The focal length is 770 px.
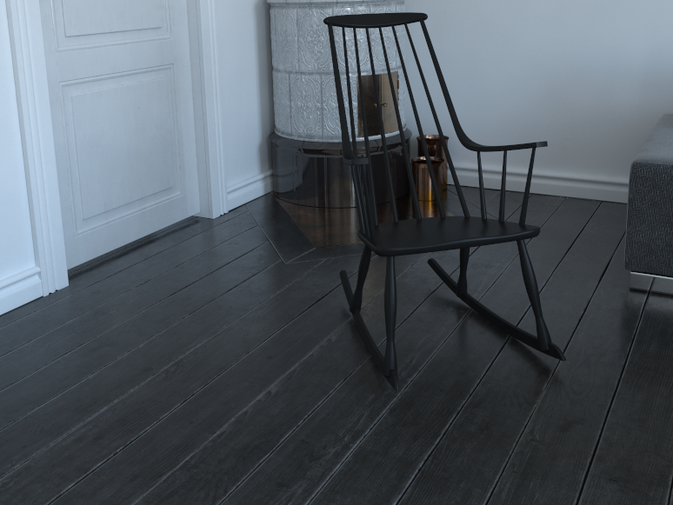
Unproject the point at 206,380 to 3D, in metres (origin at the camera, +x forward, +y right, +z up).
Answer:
(2.29, -0.38, -0.37)

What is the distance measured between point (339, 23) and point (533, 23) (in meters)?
1.56

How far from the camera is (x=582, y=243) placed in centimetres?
331

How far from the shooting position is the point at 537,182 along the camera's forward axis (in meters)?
4.01

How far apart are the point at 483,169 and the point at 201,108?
155cm

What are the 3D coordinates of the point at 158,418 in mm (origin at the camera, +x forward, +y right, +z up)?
(2105, -473, -436)

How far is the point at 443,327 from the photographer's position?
2580 mm

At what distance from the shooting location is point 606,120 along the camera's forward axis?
3.76m

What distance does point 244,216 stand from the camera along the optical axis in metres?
3.78

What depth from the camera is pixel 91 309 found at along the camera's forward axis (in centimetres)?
277

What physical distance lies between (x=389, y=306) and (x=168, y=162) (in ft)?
5.59

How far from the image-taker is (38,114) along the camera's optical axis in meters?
2.71

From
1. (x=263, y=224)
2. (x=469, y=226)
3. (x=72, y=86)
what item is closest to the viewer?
(x=469, y=226)

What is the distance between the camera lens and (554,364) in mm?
2335

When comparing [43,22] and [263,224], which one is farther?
[263,224]

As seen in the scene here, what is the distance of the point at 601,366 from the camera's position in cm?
232

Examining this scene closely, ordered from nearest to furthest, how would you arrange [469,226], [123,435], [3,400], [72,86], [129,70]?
[123,435] → [3,400] → [469,226] → [72,86] → [129,70]

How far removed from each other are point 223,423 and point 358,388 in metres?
0.40

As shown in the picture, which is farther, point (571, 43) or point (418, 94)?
point (418, 94)

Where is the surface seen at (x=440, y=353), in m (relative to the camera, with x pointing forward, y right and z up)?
(2.41, 0.32, -0.30)

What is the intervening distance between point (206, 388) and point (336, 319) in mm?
577

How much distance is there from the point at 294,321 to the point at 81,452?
878mm

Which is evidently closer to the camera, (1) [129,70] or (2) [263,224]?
(1) [129,70]
